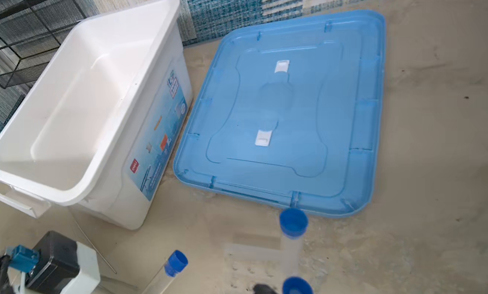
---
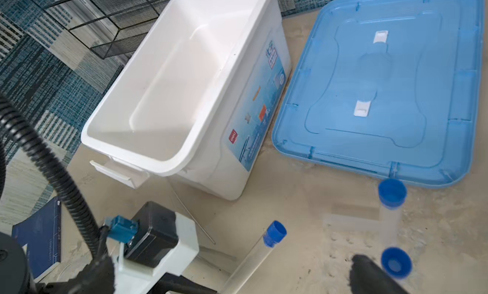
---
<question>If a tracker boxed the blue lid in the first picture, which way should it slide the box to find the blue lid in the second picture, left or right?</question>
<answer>right</answer>
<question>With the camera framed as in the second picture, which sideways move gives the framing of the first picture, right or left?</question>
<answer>right</answer>
